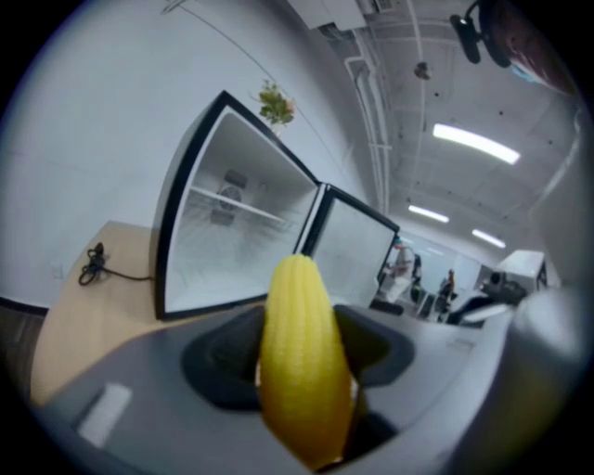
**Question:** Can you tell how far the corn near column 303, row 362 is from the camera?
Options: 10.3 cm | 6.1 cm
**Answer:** 6.1 cm

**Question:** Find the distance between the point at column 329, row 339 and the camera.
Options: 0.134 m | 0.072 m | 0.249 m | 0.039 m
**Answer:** 0.072 m

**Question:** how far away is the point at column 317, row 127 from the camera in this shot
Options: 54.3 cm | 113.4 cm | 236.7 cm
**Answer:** 113.4 cm

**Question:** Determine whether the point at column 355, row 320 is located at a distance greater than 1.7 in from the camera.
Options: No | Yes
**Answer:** Yes

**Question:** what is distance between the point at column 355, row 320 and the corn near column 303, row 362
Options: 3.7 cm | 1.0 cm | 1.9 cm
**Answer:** 3.7 cm

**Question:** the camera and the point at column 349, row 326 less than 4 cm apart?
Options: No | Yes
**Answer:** No

